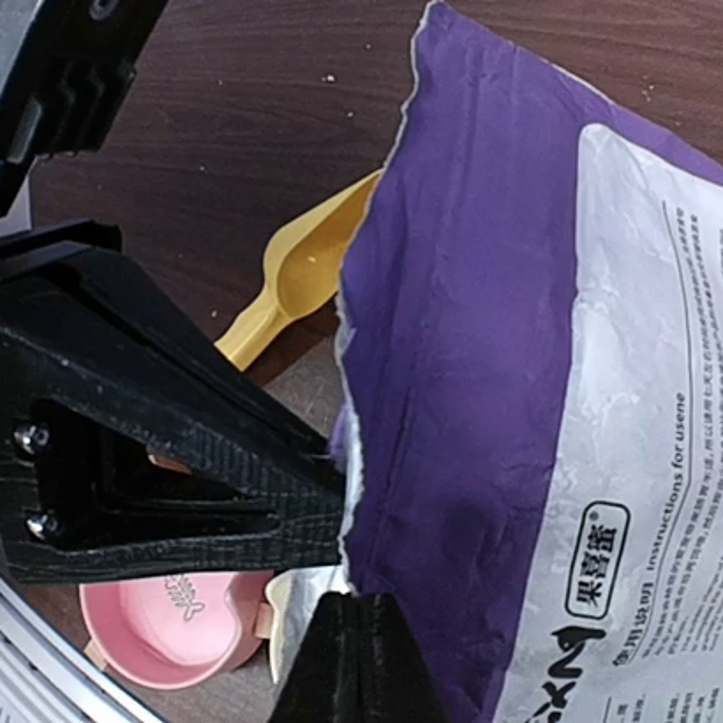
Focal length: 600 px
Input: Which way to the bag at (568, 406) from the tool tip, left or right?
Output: right
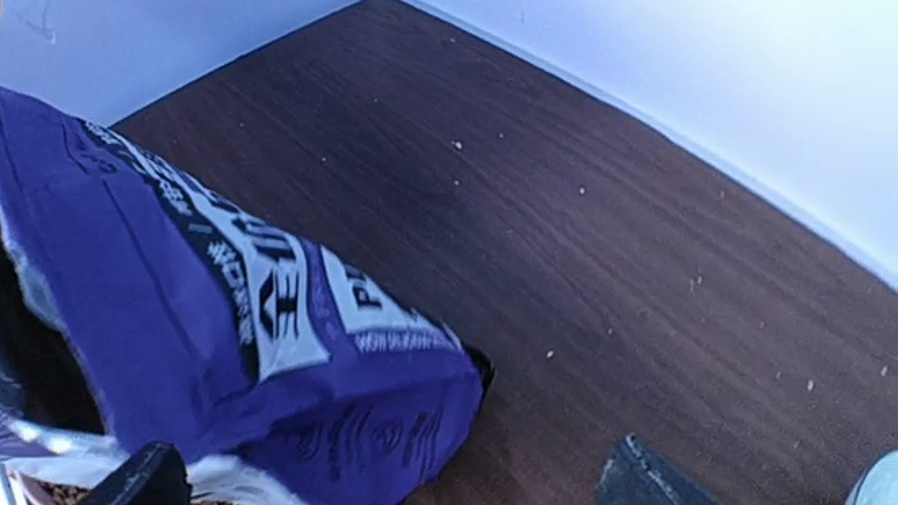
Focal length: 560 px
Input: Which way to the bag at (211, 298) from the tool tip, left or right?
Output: left
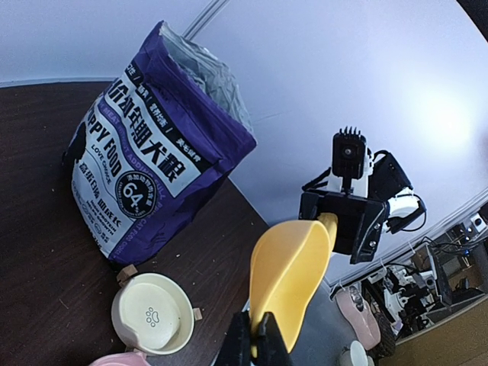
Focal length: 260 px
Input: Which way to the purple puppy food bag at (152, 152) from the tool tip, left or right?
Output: left
